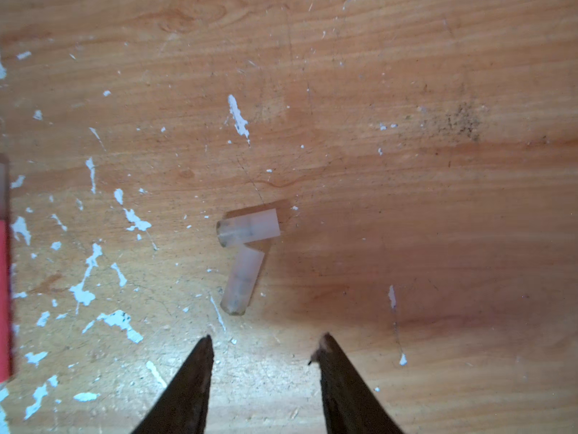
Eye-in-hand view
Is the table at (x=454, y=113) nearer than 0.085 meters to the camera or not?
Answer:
No.
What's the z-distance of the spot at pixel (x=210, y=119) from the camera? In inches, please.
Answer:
Approx. 6.0 inches.
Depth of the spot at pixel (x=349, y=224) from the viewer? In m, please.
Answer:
Approx. 0.152 meters.
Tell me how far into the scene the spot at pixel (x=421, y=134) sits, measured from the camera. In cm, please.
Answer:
Approx. 15.6 centimeters.
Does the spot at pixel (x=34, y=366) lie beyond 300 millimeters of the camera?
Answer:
No.
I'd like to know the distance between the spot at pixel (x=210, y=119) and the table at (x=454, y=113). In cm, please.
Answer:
Approx. 15.1 centimeters.
